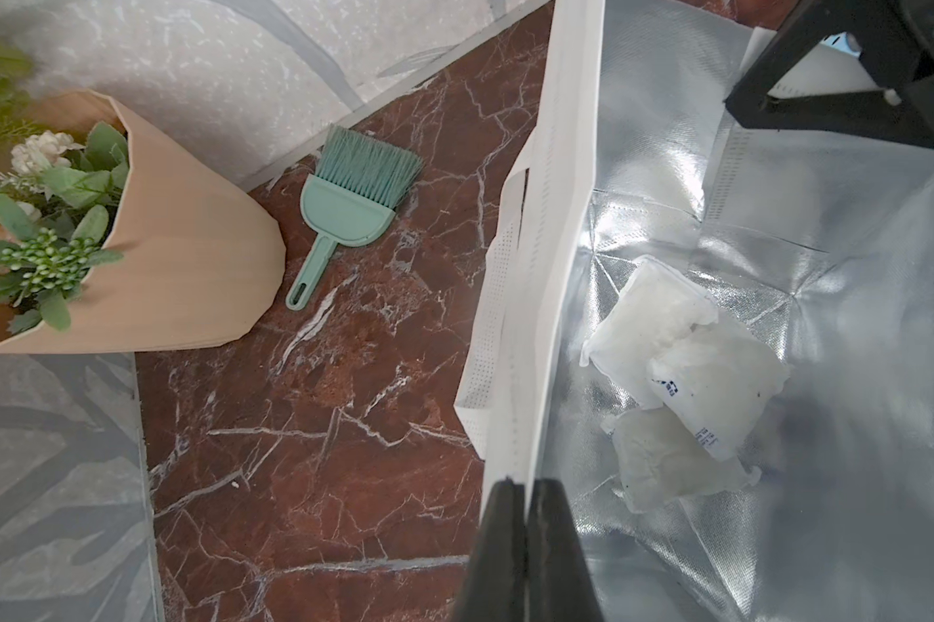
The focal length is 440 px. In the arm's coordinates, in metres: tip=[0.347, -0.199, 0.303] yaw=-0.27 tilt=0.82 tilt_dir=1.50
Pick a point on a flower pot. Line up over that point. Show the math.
Flower pot: at (104, 265)
Going straight down, the gripper lands at: (602, 439)
Offset right in the picture ≈ -0.324 m
Offset up in the picture ≈ 0.111 m
Picture right, in the arm's axes = (cos(yaw), sin(yaw)) = (cos(-0.27), sin(-0.27)) = (0.964, -0.267)
Picture up, in the arm's axes = (-sin(yaw), cos(yaw)) = (0.267, 0.964)
Move = offset right × picture right + offset up × picture up = -0.324 × (0.964, -0.267) + 0.111 × (0.267, 0.964) = (-0.283, 0.194) m
New position = tip + move = (0.347, -0.199) + (-0.283, 0.194) = (0.064, -0.005) m
Distance to move = √((-0.283)² + 0.194²) = 0.343 m
Lined up before moving (within 0.02 m)? 0.343 ≥ 0.02, so no
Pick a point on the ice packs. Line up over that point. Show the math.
Ice packs: at (686, 380)
Going straight down, the gripper lands at: (602, 439)
Offset right in the picture ≈ 0.061 m
Offset up in the picture ≈ 0.038 m
Picture right, in the arm's axes = (cos(yaw), sin(yaw)) = (cos(-0.27), sin(-0.27)) = (0.964, -0.267)
Picture up, in the arm's axes = (-sin(yaw), cos(yaw)) = (0.267, 0.964)
Move = offset right × picture right + offset up × picture up = 0.061 × (0.964, -0.267) + 0.038 × (0.267, 0.964) = (0.069, 0.020) m
New position = tip + move = (0.347, -0.199) + (0.069, 0.020) = (0.416, -0.179) m
Distance to move = √(0.069² + 0.020²) = 0.072 m
Lined up before moving (within 0.02 m)? 0.072 ≥ 0.02, so no
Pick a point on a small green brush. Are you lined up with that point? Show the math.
Small green brush: at (350, 197)
Going straight down, the gripper lands at: (602, 439)
Offset right in the picture ≈ -0.260 m
Offset up in the picture ≈ 0.230 m
Picture right, in the arm's axes = (cos(yaw), sin(yaw)) = (cos(-0.27), sin(-0.27)) = (0.964, -0.267)
Picture up, in the arm's axes = (-sin(yaw), cos(yaw)) = (0.267, 0.964)
Move = offset right × picture right + offset up × picture up = -0.260 × (0.964, -0.267) + 0.230 × (0.267, 0.964) = (-0.189, 0.291) m
New position = tip + move = (0.347, -0.199) + (-0.189, 0.291) = (0.158, 0.092) m
Distance to move = √((-0.189)² + 0.291²) = 0.347 m
Lined up (within 0.02 m)? 0.347 ≥ 0.02, so no
